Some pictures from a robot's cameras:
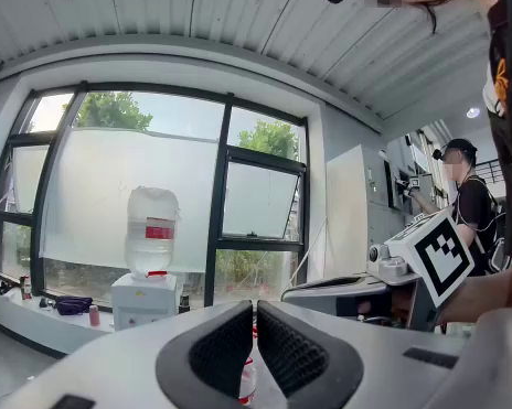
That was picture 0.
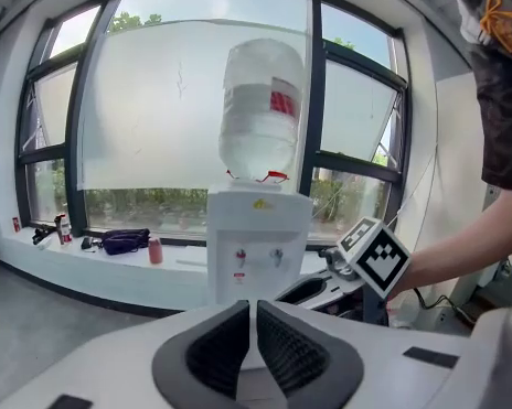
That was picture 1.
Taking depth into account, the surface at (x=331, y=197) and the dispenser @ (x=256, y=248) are 0.958 meters apart.
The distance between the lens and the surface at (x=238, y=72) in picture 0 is 1.418 meters.
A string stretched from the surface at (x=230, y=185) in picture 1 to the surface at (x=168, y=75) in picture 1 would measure 1.032 meters.
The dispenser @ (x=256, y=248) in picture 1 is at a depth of 0.470 meters.
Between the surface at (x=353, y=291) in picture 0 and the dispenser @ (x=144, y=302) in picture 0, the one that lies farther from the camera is the dispenser @ (x=144, y=302) in picture 0.
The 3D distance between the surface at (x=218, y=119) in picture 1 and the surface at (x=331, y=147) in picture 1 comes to 0.778 meters.
